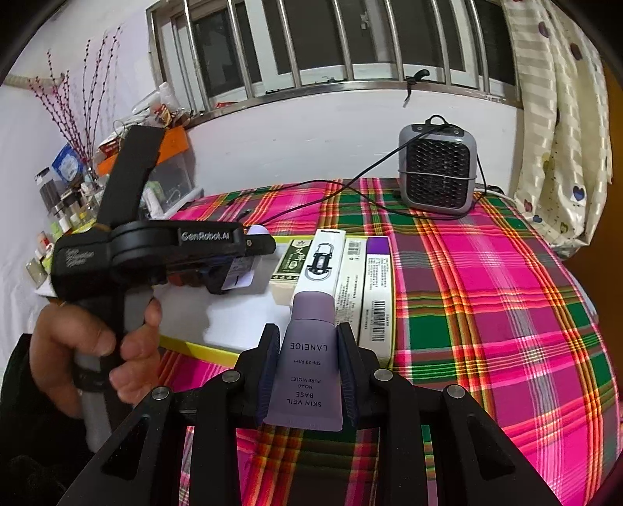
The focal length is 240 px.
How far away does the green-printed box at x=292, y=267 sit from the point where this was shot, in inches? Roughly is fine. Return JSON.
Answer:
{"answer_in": 9}
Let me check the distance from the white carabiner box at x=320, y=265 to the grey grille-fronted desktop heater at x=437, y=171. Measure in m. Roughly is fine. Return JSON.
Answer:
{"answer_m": 0.23}
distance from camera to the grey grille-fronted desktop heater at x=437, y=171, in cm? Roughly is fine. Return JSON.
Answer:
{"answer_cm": 28}
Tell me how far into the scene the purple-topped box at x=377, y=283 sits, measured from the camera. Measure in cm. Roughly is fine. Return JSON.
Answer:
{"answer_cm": 19}
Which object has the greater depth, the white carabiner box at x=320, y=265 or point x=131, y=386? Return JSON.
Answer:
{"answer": "white carabiner box at x=320, y=265"}
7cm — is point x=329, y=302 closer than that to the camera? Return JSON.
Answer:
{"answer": false}
